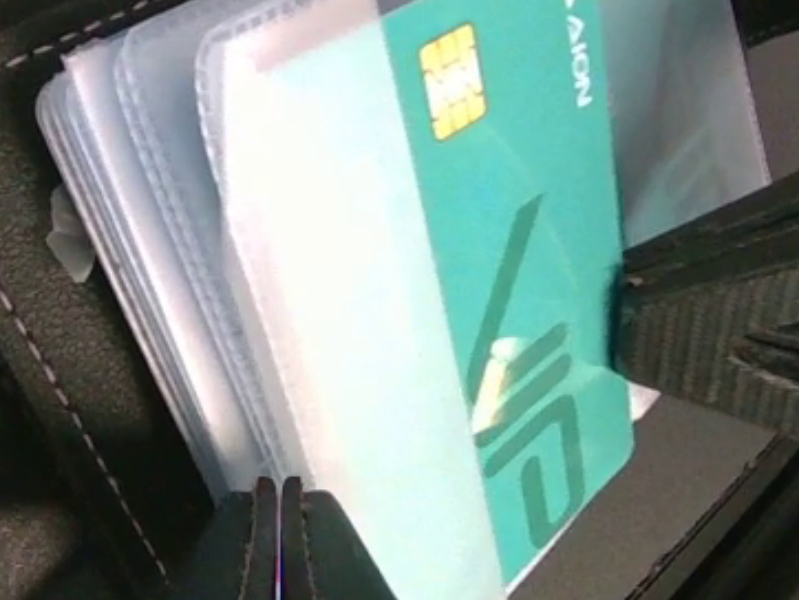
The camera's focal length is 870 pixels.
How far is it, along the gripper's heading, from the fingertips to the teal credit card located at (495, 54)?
approximately 2.9 cm
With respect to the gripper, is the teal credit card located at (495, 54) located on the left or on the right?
right
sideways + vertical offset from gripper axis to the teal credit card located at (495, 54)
right 2.5 cm, up 4.7 cm
